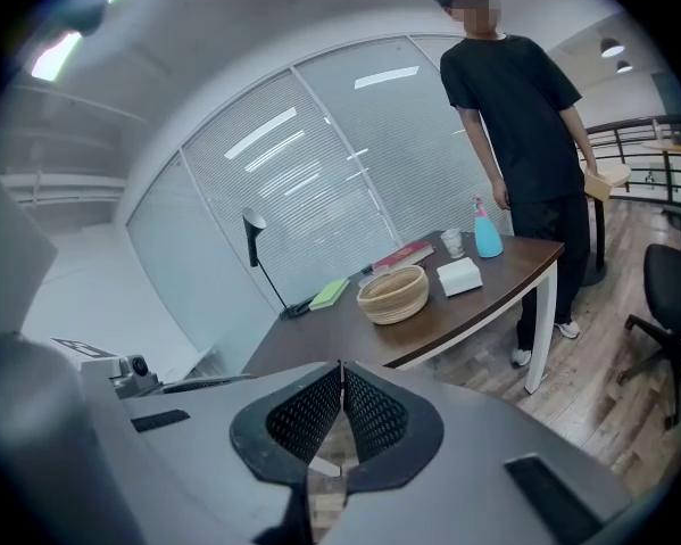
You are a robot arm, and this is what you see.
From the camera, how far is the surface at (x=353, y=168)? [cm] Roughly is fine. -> 104 cm
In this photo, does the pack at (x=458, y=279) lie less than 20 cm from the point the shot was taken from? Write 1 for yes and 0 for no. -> 0
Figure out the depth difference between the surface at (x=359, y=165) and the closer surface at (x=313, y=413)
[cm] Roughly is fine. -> 95 cm
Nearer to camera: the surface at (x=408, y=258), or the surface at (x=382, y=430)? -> the surface at (x=382, y=430)
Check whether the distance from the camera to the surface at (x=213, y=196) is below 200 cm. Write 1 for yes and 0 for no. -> 1
